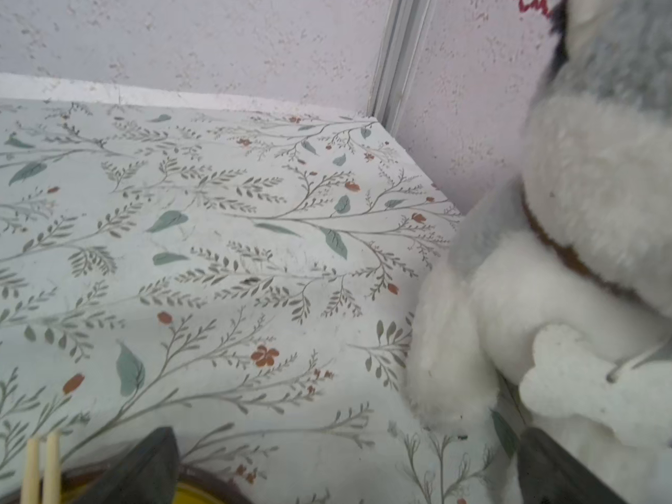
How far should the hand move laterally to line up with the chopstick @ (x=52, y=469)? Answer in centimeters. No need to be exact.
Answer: 12 cm left
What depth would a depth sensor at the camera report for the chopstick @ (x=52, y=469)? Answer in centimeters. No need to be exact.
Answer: Approx. 14 cm
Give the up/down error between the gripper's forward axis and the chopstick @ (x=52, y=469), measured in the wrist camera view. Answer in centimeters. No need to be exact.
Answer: 5 cm down
